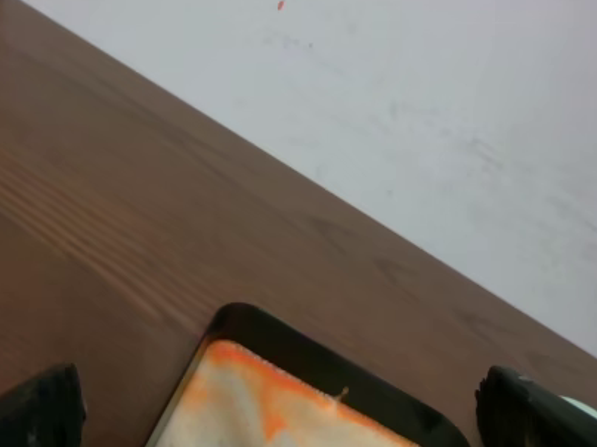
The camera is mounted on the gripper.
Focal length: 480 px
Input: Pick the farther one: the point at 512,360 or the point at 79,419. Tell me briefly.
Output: That would be the point at 512,360.
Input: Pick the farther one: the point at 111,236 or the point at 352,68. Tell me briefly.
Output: That would be the point at 352,68.
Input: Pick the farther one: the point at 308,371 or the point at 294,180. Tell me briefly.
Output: That would be the point at 294,180.
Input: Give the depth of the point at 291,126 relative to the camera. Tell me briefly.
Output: Approximately 59.0cm.
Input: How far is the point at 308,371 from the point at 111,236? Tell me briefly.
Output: I get 17.3cm.
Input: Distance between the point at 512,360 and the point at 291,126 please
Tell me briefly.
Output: About 36.2cm apart.
